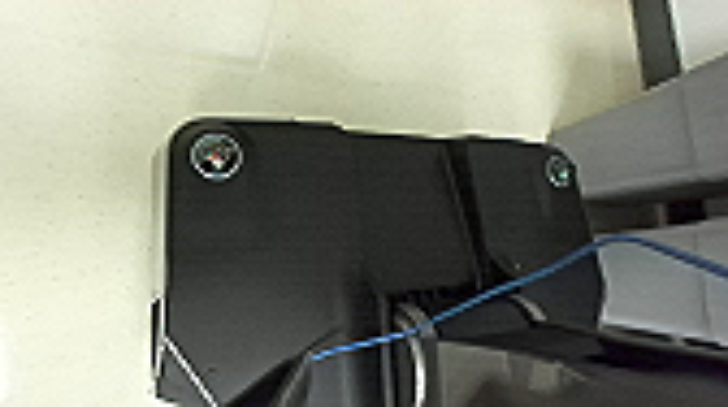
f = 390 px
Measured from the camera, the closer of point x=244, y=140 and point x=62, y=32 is point x=244, y=140.
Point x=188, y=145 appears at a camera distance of 440 millimeters.
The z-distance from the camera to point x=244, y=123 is 474 millimeters.
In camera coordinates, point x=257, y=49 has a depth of 795 millimeters.
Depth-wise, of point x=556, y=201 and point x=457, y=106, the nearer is point x=556, y=201.
